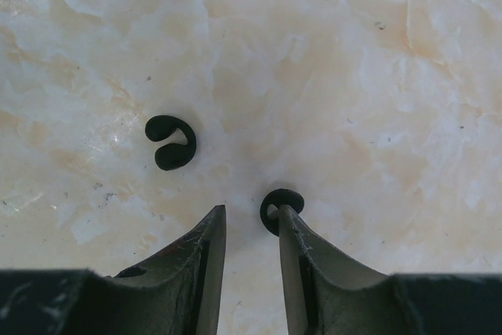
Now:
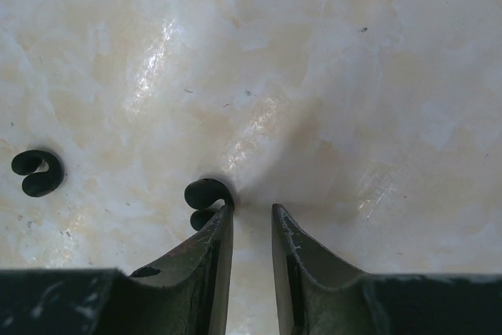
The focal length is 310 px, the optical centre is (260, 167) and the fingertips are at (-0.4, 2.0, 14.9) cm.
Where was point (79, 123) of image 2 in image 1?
[237, 108]
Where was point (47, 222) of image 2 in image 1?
[137, 199]
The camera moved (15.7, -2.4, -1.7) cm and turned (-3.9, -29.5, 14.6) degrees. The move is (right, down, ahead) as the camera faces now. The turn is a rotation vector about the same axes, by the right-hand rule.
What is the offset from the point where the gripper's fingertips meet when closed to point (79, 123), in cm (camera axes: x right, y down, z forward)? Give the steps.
In image 1: (237, 108)
Lens distortion: small
With the camera's turn undone = (237, 108) rotated by (3.9, 29.5, -14.6) degrees = (386, 66)
Shift in x = 386 - 79 = 307 px
Pixels from centre = 386 - 260 = 126 px
Depth = (focal length × move right - pixels from centre × move ahead) / shift = (310 × 15.7 - 126 × (-1.7)) / 307 = (4867 - (-214.2)) / 307 = 5081.2 / 307 = 16.6 cm
Right of the camera ≈ -9.9 cm
Down from the camera ≈ -2.4 cm
Offset = (right, down, depth) - fingertips = (-9.9, -2.4, 16.6) - (-0.4, 2.0, 14.9) = (-9.5, -4.4, 1.7) cm
Is that point where the fingertips would close? no
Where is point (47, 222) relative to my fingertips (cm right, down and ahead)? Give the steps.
In image 1: (137, 199)
Lens distortion: small
With the camera's turn undone = (137, 199) rotated by (3.9, 29.5, -14.6) degrees = (310, 185)
Shift in x = 310 - 47 = 263 px
Pixels from centre = 310 - 260 = 50 px
Depth = (focal length × move right - pixels from centre × move ahead) / shift = (310 × 15.7 - 50 × (-1.7)) / 263 = (4867 - (-85)) / 263 = 4952 / 263 = 18.8 cm
Right of the camera ≈ -13.1 cm
Down from the camera ≈ 3.4 cm
Offset = (right, down, depth) - fingertips = (-13.1, 3.4, 18.8) - (-0.4, 2.0, 14.9) = (-12.7, 1.4, 3.9) cm
Is that point where the fingertips would close? no
